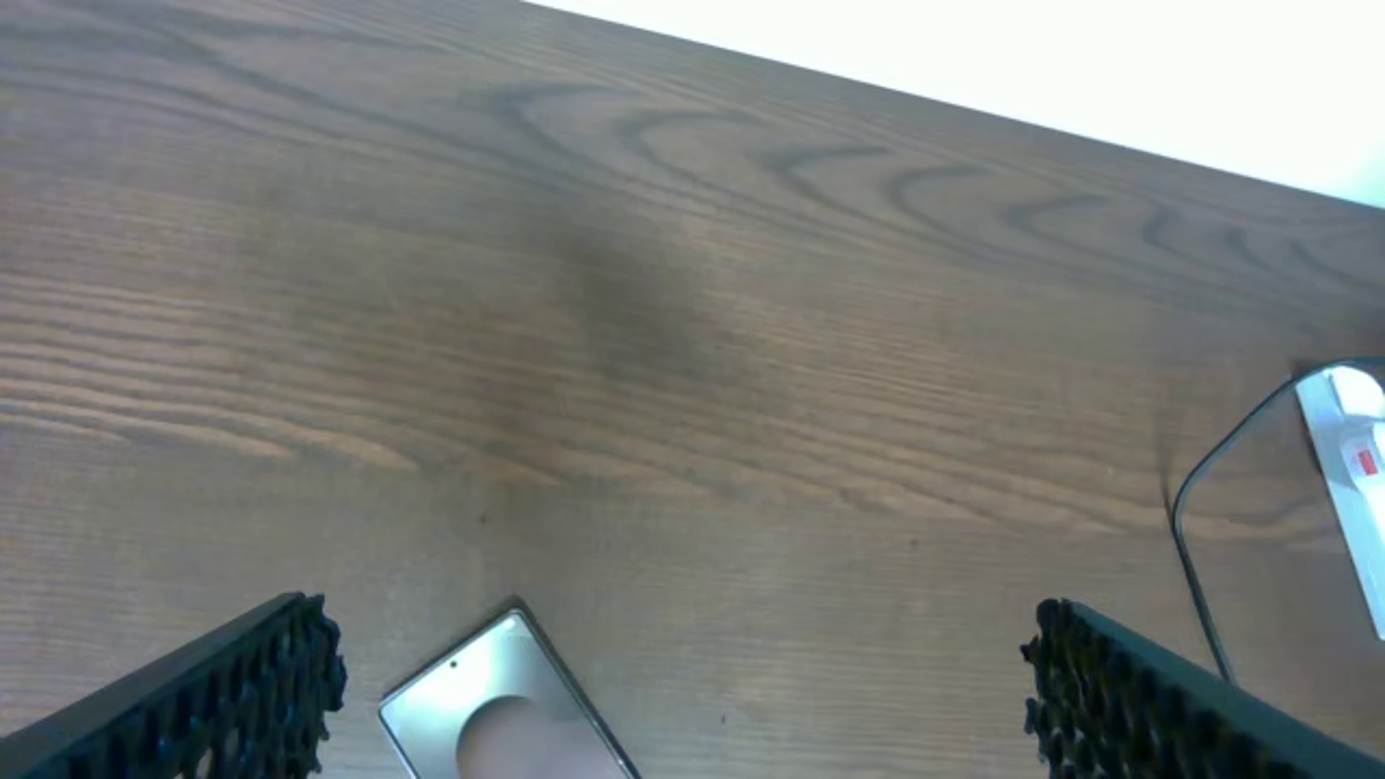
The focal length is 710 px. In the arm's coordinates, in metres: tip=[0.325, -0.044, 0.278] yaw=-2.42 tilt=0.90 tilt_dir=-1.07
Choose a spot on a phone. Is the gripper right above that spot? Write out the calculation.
Phone: at (492, 717)
Going straight down, the gripper lands at: (541, 679)
Error right in the image ≈ -0.022 m
Error up in the image ≈ -0.017 m
Image right, in the arm's axes = (cos(yaw), sin(yaw)) = (cos(-2.42), sin(-2.42)) = (-0.751, -0.661)
Image up, in the arm's axes = (-sin(yaw), cos(yaw)) = (0.661, -0.751)
Move = error right × image right + error up × image up = -0.022 × (-0.751, -0.661) + (-0.017) × (0.661, -0.751) = (0.005, 0.027) m
Goal = tip + move = (0.325, -0.044) + (0.005, 0.027) = (0.330, -0.017) m
Distance to move = √(0.005² + 0.027²) = 0.027 m
Lined up (within 0.02 m)? 0.027 ≥ 0.02, so no
